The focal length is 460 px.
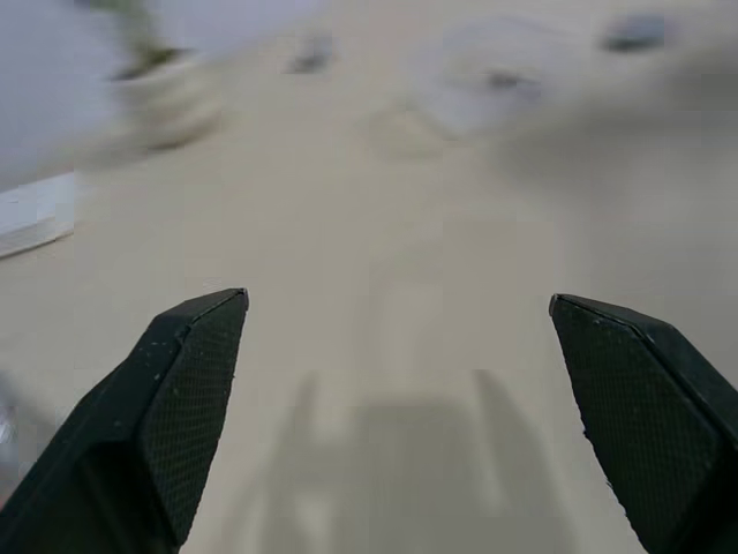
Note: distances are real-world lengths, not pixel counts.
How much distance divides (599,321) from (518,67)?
0.364 meters

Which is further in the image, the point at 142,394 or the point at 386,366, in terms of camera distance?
the point at 386,366

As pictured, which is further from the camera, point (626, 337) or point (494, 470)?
point (494, 470)

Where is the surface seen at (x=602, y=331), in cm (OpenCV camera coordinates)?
(4.3, 1.0, 8.2)

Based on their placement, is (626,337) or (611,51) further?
(611,51)

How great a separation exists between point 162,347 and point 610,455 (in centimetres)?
7.7

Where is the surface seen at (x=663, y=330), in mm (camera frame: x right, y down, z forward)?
(49, 8, 74)

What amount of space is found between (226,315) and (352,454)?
115 mm

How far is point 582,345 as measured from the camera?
0.295 feet

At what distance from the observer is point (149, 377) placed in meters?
0.064

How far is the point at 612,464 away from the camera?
0.078m

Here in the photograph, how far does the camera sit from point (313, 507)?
6.82 inches

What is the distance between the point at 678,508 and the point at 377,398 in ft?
0.470

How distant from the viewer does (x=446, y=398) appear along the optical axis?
0.621ft

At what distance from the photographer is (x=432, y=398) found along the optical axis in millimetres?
191

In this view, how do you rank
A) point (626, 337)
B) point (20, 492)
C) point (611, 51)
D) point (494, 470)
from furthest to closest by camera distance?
point (611, 51)
point (494, 470)
point (626, 337)
point (20, 492)

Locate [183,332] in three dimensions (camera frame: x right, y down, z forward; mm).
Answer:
(-29, 9, 72)

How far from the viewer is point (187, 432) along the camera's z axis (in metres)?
0.070

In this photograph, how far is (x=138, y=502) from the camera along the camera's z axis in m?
0.061

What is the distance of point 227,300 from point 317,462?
0.117 metres

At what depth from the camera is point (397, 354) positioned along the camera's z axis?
0.212 metres

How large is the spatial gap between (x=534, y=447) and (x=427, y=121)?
278mm

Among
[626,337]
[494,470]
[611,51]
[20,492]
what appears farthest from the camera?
[611,51]
